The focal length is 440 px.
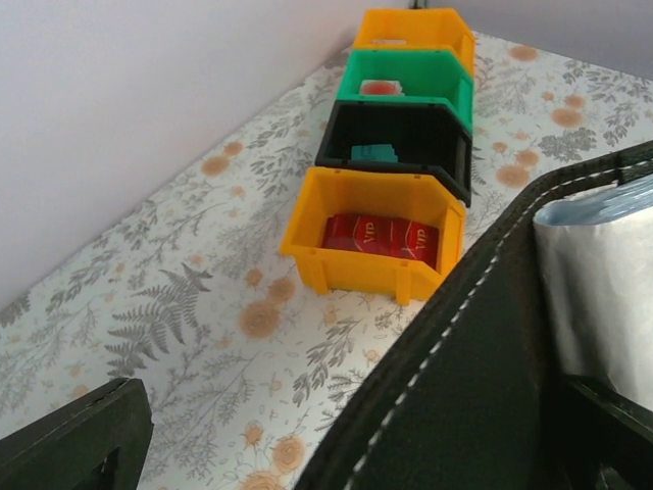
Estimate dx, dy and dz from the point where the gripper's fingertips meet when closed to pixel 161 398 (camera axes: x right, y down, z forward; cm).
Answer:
(-17.0, 11.8, 35.0)

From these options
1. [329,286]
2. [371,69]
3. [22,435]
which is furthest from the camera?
[371,69]

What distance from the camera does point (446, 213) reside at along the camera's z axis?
0.484m

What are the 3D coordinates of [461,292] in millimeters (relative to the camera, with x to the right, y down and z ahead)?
(20, 7, 65)

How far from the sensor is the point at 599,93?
2.066 feet

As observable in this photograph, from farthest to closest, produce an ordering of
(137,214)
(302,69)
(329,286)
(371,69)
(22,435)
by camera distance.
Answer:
(302,69)
(371,69)
(137,214)
(329,286)
(22,435)

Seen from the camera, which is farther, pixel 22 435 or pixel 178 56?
pixel 178 56

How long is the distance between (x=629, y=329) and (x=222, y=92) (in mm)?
640

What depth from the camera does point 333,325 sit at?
46.8cm

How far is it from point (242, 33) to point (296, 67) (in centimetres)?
13.0

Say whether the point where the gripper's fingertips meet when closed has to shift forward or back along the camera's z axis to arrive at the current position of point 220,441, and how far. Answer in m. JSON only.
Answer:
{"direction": "forward", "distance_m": 0.318}

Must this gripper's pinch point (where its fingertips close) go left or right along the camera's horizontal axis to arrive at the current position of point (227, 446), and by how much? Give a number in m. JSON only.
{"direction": "left", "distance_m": 0.097}

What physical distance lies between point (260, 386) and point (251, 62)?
1.511 ft

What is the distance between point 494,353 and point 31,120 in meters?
0.541

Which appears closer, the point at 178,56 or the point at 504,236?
the point at 504,236

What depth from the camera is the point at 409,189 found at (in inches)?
18.93

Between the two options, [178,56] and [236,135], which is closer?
[178,56]

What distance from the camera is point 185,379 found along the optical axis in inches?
17.90

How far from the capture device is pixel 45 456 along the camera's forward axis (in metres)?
0.067

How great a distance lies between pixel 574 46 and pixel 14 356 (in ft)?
3.027

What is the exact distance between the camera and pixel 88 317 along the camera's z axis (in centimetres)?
51.5

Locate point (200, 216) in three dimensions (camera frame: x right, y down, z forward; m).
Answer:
(-0.164, -0.037, 0.587)

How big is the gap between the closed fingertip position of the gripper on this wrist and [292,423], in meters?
0.347

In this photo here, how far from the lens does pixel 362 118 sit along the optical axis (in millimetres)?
575

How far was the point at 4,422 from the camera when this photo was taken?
1.486 feet

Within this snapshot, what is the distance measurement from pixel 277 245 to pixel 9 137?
0.972 feet

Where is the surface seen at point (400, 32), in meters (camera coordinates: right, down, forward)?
(0.121, -0.347, 0.712)
